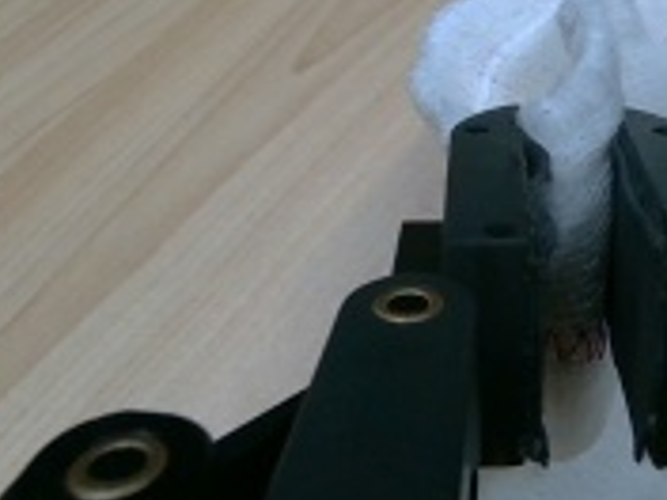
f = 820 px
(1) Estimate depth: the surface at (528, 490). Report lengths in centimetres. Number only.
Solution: 14.5
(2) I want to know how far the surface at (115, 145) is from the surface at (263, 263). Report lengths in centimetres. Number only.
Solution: 5.3
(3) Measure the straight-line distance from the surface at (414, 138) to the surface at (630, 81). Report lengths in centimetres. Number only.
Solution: 9.9
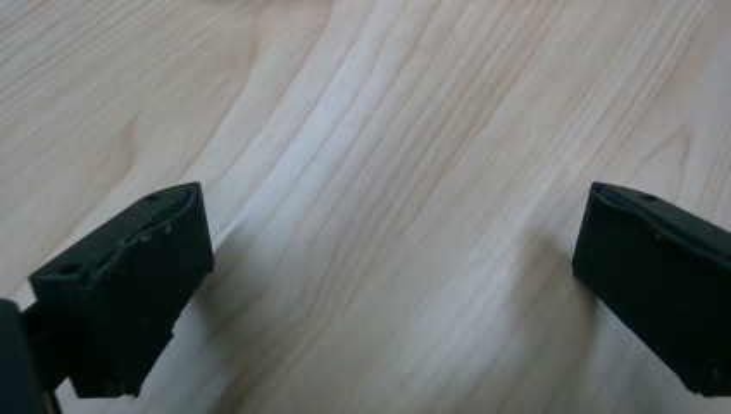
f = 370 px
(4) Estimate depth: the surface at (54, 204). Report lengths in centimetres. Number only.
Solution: 10.0
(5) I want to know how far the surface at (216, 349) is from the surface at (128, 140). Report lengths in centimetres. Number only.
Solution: 6.6
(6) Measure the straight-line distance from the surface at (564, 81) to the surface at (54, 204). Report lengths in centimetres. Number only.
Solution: 15.2
